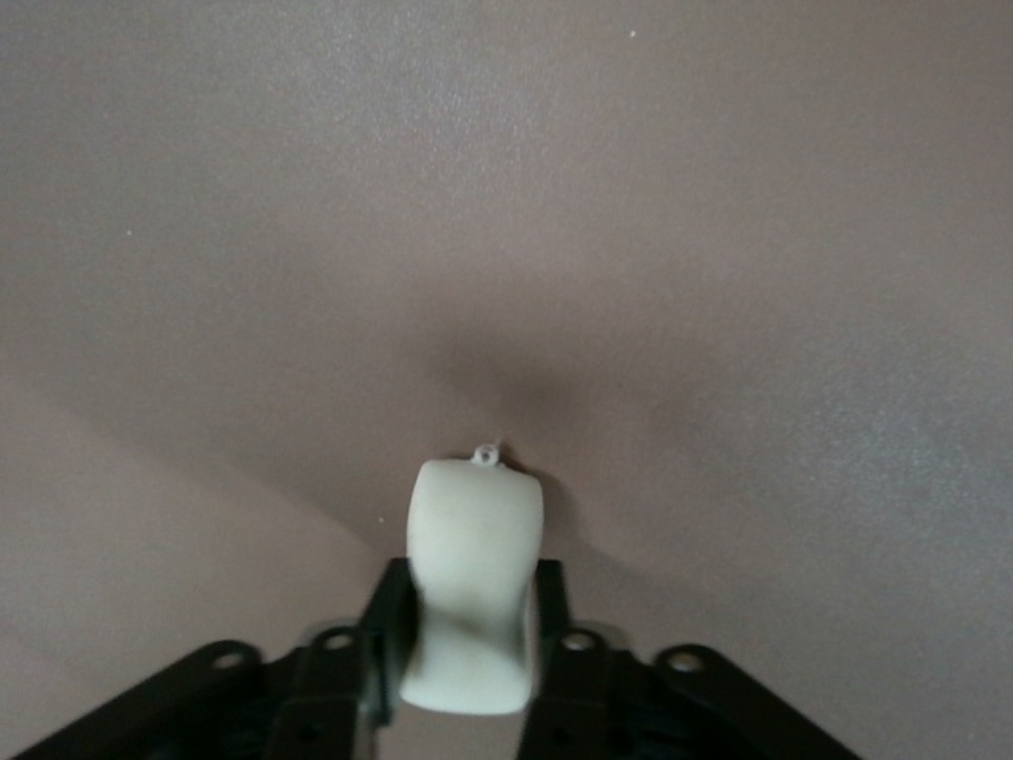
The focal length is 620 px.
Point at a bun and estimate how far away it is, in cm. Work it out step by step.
Location: (474, 583)
Opposite edges: (466, 712), (478, 450)
Span in the image = sqrt((478 - 466)**2 + (712 - 450)**2) = 262 px
True span ~ 6.4 cm
Depth = focal length * true span / span in the image = 620 * 6.4 / 262 = 15.1 cm
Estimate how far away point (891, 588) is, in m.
0.17
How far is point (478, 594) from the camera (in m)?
0.15
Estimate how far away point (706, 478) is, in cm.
16.5
